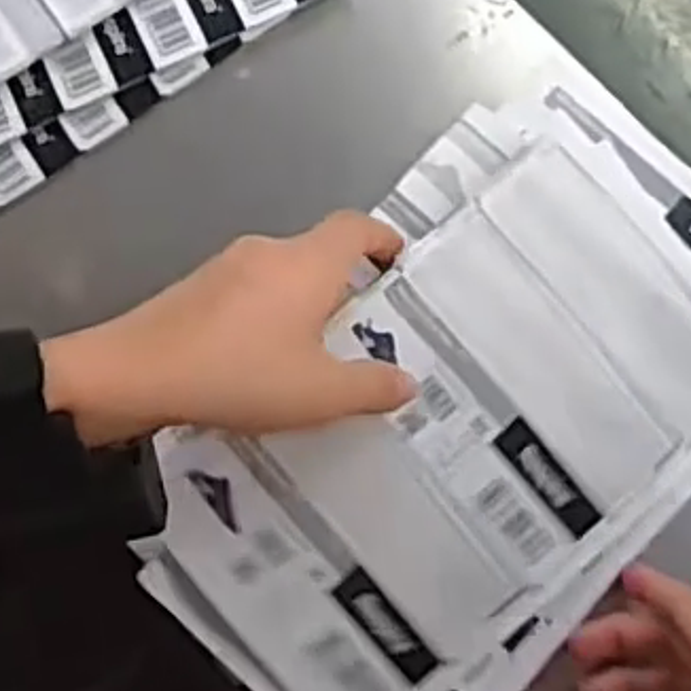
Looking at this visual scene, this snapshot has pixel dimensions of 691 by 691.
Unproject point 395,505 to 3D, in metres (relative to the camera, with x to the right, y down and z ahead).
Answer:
(0.019, 0.062, 0.487)

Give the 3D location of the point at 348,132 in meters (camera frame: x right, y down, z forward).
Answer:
(0.001, -0.093, 0.519)

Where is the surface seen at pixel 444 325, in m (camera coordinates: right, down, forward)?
(0.040, -0.009, 0.493)

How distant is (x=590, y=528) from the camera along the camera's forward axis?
0.500 m

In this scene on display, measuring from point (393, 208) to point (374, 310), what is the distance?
5.1cm

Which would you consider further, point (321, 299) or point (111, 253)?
point (111, 253)

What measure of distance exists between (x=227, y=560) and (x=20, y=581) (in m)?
0.662

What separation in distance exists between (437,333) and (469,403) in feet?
0.100

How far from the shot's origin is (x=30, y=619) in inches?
42.85

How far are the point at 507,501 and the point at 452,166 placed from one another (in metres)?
0.141

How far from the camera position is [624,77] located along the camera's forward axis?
1.863 ft

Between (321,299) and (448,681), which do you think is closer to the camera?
(321,299)

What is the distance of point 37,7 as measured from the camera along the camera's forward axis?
0.510 m

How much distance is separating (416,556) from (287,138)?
0.181 meters

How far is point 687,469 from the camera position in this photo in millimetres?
506

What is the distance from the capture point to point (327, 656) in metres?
0.487

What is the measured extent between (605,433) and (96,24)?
0.275 meters

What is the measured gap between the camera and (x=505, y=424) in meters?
0.492

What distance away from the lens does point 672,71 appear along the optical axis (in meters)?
0.566

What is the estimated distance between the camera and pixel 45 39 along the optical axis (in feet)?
1.669
